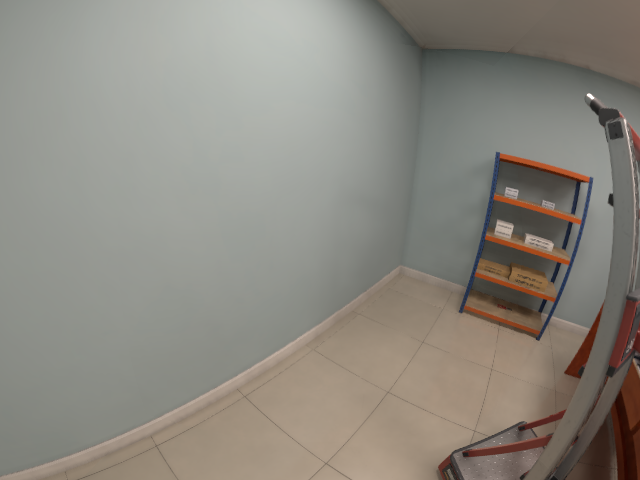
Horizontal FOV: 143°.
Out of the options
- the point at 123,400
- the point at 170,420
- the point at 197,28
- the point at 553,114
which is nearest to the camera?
the point at 197,28

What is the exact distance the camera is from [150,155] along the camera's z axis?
27.56 inches

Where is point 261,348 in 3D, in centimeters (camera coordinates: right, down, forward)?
(-34.5, 64.0, 139.8)

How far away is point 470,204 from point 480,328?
1201mm

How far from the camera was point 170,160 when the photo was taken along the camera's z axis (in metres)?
0.763

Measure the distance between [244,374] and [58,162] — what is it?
1372 millimetres

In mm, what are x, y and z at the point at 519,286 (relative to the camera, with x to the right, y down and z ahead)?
(1722, 401, 1730)

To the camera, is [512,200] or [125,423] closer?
[125,423]

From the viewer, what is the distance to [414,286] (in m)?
2.640

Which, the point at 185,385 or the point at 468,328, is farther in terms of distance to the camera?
the point at 468,328

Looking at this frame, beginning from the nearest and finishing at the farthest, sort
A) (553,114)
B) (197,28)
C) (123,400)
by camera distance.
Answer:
(197,28)
(123,400)
(553,114)

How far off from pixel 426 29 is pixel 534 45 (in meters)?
1.024

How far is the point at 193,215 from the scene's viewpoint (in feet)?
2.940

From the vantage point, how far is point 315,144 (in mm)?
1309

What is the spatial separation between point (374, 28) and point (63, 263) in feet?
7.233

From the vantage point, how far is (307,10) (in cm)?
95.6

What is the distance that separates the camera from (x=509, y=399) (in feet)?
3.732

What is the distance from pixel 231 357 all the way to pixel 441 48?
10.613 feet

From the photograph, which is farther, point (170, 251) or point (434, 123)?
point (434, 123)

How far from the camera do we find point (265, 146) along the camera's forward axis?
106.9 cm

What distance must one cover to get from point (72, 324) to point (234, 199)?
82.8cm

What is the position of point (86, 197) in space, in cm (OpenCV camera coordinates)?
(-72.7, -13.2, 55.9)

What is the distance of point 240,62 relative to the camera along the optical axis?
831 mm
